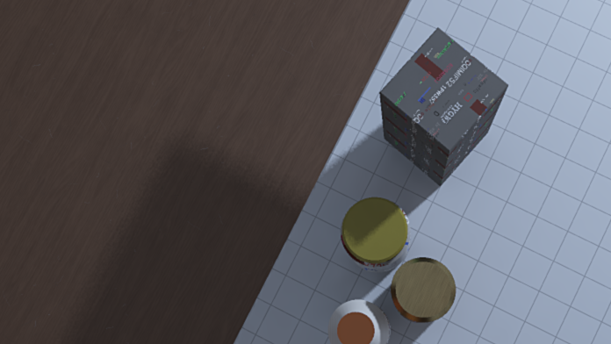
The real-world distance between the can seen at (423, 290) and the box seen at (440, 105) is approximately 15.0 cm.
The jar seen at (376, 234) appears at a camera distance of 78.1 cm.
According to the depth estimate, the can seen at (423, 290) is 74.6 cm from the camera.
